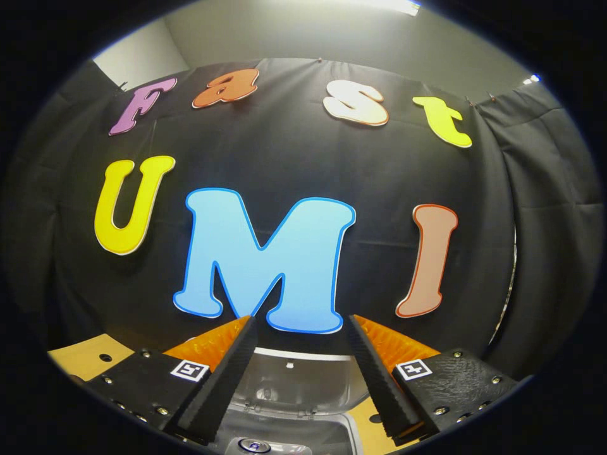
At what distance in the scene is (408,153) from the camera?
411mm

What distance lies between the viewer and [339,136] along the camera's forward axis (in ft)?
1.358

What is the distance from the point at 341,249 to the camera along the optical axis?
36.4 centimetres

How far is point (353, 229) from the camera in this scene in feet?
1.223

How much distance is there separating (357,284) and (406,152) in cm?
36.4

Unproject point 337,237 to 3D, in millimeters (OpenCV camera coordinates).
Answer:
(62, 20, 360)

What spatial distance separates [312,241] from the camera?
1.168 feet

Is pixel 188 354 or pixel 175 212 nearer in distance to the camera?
pixel 188 354

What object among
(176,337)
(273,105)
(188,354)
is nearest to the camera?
(188,354)

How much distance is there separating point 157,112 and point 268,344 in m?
0.847

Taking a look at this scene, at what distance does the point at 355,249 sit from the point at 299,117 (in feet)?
1.224

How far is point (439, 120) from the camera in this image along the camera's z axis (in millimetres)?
438

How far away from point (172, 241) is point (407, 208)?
50.7 centimetres

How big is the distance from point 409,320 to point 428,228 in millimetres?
239

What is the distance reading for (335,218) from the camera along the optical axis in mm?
364

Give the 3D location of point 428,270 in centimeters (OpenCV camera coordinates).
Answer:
(27.5, 10.5, 37.2)

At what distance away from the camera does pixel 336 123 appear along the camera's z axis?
0.423m

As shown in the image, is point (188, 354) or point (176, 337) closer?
point (188, 354)

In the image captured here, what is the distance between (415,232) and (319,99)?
45.2 cm

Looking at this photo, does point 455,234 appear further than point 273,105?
No

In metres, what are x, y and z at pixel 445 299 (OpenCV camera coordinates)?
(0.350, 0.198, 0.374)

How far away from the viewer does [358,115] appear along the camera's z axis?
17.02 inches

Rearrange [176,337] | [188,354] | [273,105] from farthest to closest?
[273,105] → [176,337] → [188,354]
